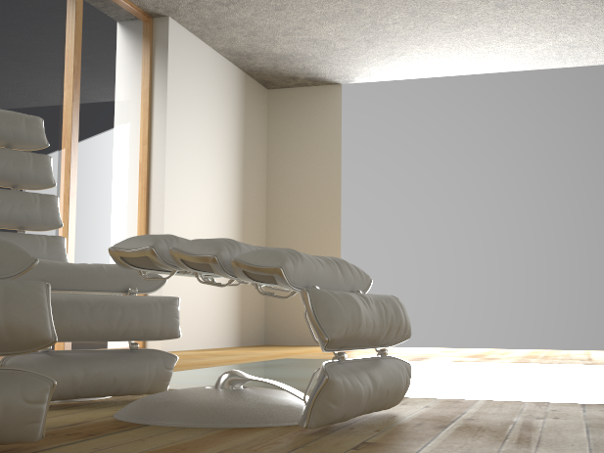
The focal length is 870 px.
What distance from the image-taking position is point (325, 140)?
26.8 feet

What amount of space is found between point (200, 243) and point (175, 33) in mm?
4867

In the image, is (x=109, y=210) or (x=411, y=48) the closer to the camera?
(x=109, y=210)

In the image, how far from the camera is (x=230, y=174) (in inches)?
293

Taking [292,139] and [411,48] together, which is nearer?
[411,48]

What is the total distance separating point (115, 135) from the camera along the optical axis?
5.92m

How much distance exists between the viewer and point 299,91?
8.30m

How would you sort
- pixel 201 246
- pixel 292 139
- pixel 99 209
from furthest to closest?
pixel 292 139
pixel 99 209
pixel 201 246

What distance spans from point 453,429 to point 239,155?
19.5 ft

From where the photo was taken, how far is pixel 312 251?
26.5ft

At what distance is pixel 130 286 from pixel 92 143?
3.29 meters

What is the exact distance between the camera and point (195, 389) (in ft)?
6.91

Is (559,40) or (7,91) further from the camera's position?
(559,40)

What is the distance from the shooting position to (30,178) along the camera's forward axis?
304 centimetres

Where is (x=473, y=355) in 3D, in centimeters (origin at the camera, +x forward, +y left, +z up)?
(599, -119, -90)

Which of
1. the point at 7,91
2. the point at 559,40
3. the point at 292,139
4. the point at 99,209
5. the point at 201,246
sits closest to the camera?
the point at 201,246

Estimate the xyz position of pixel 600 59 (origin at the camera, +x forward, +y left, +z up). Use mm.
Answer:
(7306, -2517, 1410)

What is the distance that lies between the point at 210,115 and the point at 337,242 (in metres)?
1.76

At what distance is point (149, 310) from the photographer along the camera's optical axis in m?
2.46

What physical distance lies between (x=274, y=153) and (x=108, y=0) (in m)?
2.77

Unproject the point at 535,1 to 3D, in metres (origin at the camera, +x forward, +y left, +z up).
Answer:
(6.02, -1.62, 1.56)

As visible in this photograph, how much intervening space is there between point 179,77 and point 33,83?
5.42 ft

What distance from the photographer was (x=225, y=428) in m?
1.87
